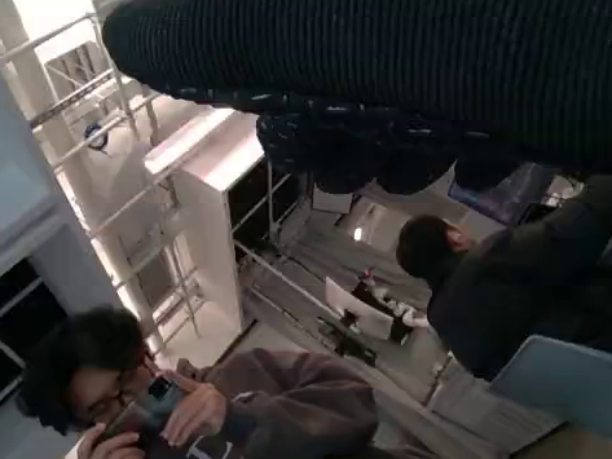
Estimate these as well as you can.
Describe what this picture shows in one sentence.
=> A tilted indoor view shows a dark ribbed object at the top, a person in glasses holding a device at the lower left, and another dark-haired person in dark clothing on the right.
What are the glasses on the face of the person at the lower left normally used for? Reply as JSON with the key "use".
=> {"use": "helping the wearer see more clearly"}
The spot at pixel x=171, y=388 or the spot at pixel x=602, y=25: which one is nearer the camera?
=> The spot at pixel x=602, y=25.
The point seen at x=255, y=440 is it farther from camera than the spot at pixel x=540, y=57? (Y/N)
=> Y.
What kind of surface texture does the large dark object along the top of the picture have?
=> Ribbed, with fine parallel ridges
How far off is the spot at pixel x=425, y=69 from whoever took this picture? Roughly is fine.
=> 7 cm.
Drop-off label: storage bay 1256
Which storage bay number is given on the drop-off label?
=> The drop-off label gives storage bay 1256.
